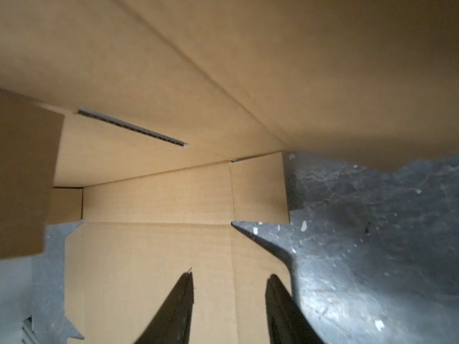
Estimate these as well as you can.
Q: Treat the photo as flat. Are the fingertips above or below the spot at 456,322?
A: above
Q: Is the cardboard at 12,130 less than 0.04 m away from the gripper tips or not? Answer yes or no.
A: no
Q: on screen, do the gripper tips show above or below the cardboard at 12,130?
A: below
